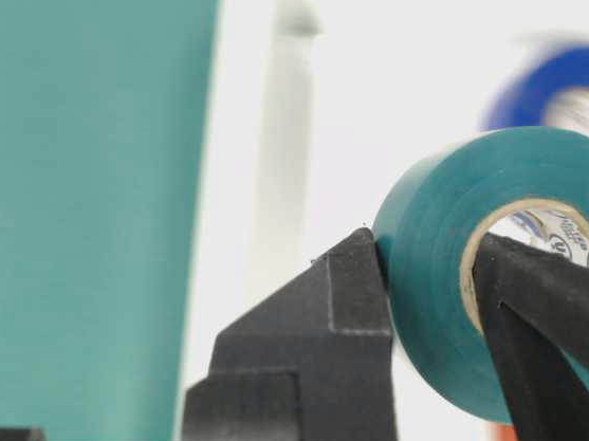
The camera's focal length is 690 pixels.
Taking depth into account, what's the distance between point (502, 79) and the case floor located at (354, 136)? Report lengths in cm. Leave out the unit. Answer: 6.8
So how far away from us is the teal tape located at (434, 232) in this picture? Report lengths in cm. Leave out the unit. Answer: 14.8
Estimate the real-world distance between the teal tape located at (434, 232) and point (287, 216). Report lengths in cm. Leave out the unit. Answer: 9.8
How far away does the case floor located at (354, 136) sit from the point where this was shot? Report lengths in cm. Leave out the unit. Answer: 25.3
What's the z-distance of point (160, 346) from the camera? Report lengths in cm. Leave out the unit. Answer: 22.4
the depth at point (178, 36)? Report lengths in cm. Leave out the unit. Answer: 24.6
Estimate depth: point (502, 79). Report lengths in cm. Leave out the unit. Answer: 27.2
